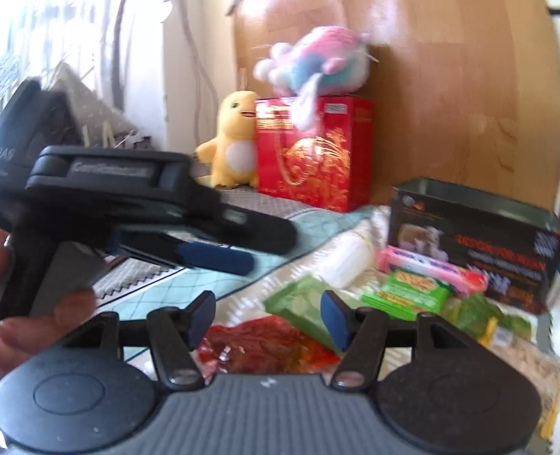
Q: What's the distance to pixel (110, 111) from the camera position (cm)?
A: 69.4 centimetres.
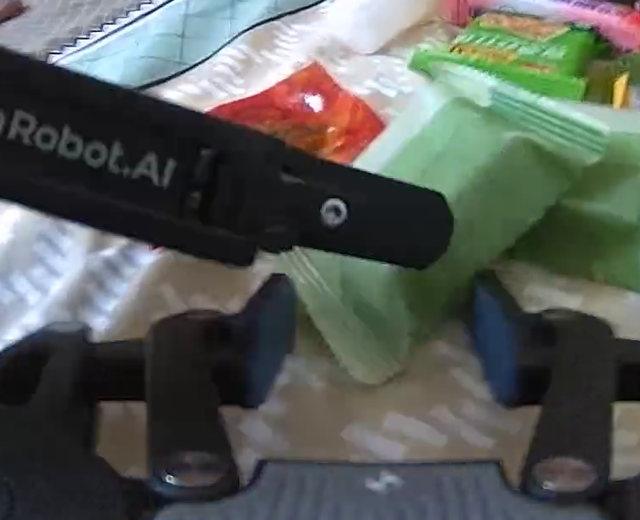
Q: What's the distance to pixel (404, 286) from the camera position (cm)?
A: 15.1 centimetres.
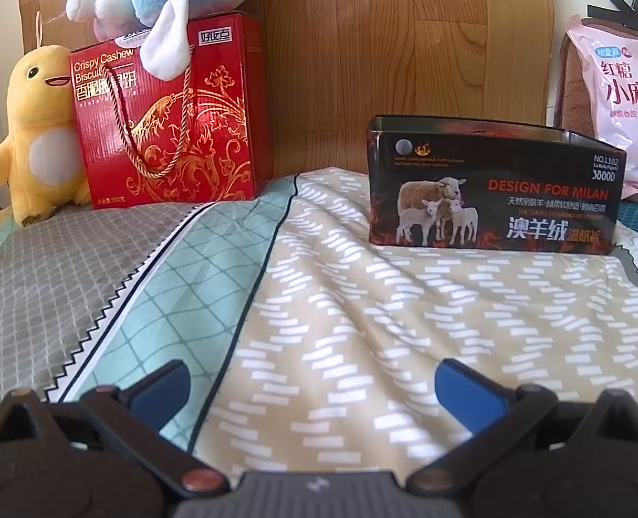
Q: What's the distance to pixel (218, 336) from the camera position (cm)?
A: 19.4 centimetres.
